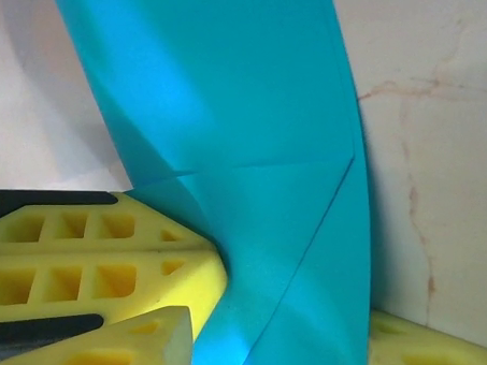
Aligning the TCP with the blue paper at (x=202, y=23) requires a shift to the left.
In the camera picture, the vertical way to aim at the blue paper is up.
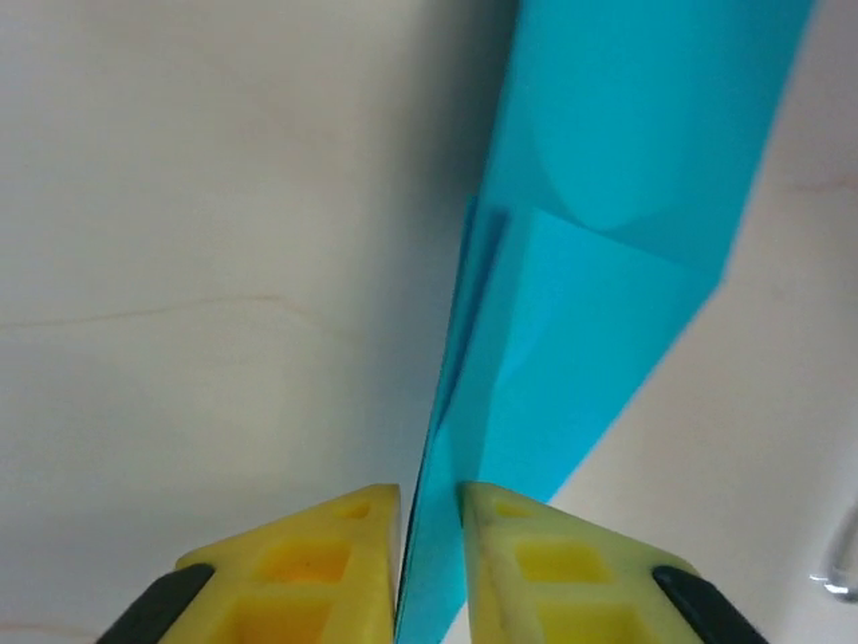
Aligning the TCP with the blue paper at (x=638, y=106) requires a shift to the right.
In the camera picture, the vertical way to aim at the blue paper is up.
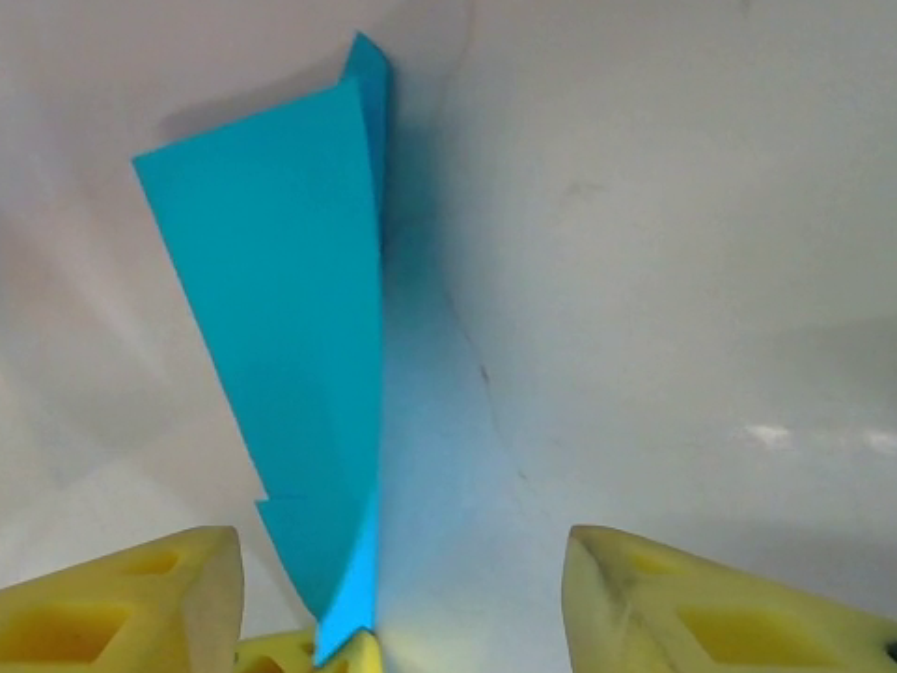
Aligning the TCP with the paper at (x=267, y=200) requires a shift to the left.
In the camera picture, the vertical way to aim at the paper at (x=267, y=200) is up.
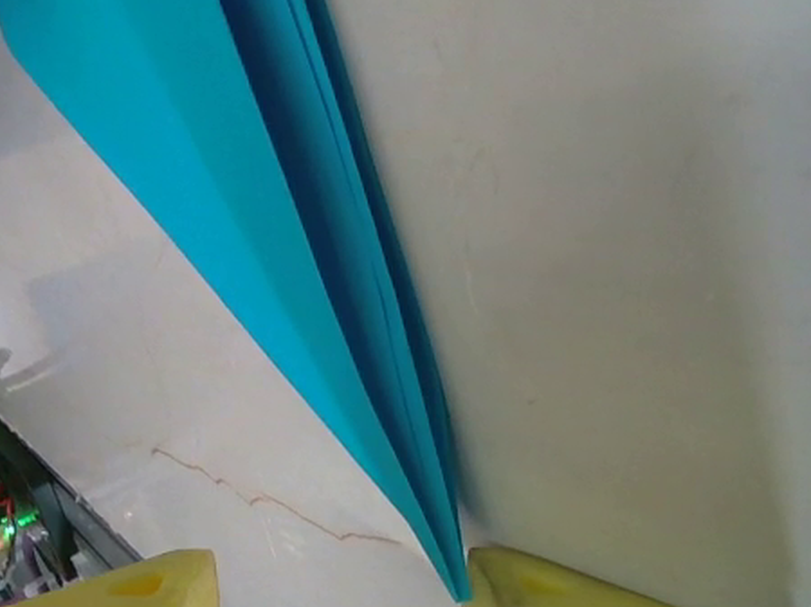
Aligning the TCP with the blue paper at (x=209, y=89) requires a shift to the left.
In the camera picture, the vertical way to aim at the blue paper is up.
